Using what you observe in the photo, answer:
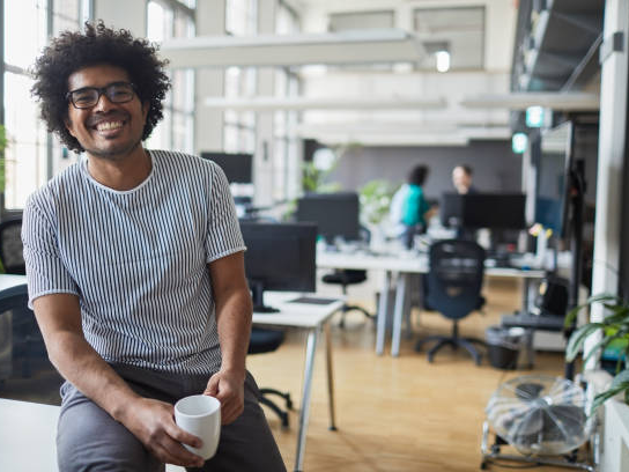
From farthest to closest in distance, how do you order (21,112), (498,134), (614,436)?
(498,134), (21,112), (614,436)

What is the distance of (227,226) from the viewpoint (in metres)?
1.67

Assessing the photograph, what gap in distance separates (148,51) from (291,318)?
5.53 feet

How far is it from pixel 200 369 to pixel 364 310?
4.91 meters

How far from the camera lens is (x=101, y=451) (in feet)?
4.25

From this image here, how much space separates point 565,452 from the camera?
2972mm

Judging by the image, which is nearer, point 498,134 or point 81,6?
point 81,6

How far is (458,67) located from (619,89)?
10663 millimetres

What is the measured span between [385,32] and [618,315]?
1.88 m

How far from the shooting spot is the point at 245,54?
158 inches

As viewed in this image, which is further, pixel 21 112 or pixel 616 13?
pixel 21 112

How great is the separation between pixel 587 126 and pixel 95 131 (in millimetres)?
6913

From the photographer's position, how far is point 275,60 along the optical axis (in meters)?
4.15

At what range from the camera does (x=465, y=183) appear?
813 cm

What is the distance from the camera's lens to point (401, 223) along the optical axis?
6.64 m

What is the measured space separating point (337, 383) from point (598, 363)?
5.82 ft

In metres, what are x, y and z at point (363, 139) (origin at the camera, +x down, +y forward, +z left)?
(-2.03, 13.14, -1.03)

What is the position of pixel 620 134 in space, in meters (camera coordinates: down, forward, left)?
(-0.54, 3.36, -1.63)

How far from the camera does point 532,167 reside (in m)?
9.68

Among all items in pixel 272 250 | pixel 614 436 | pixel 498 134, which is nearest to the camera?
pixel 614 436

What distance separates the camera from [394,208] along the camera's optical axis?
6.83 meters

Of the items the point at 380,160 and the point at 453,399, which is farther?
the point at 380,160

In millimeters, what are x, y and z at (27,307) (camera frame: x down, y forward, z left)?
(206, 1790, 831)
